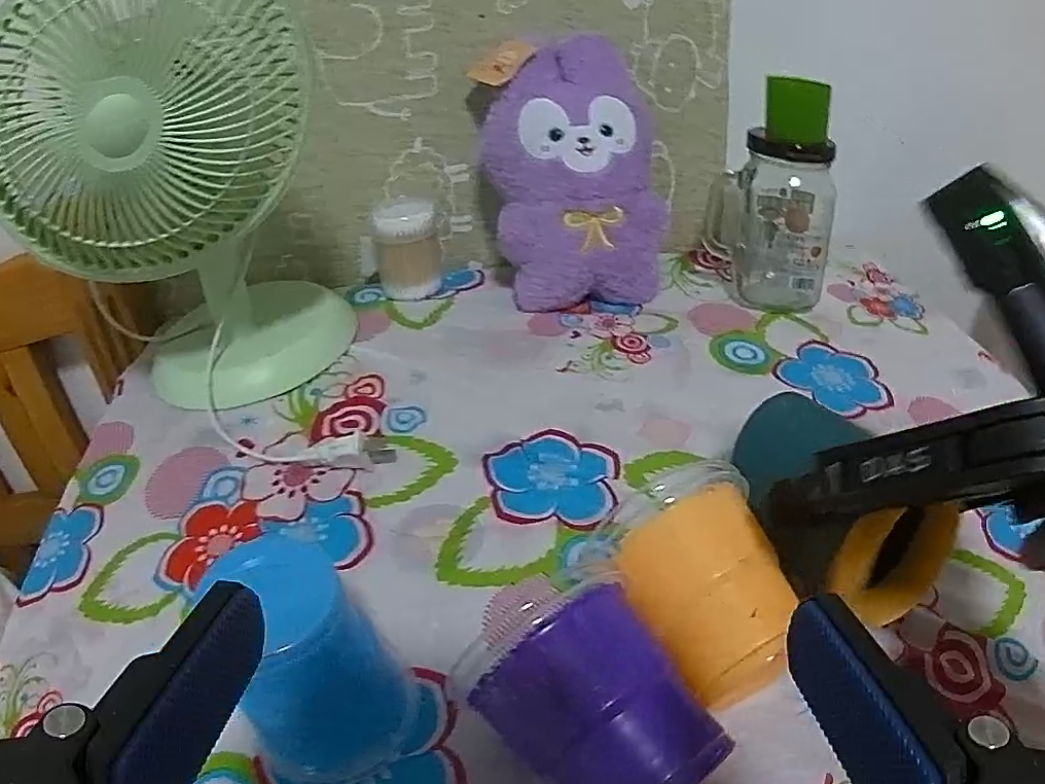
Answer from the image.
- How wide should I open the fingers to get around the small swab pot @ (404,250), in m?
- 0.057 metres
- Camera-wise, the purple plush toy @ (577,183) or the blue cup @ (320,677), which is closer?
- The blue cup
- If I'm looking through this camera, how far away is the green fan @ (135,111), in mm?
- 257 millimetres
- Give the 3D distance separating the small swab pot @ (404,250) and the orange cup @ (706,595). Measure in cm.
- 39.1 centimetres
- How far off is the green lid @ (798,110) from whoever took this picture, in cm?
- 40.2 centimetres
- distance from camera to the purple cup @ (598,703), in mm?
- 179 millimetres
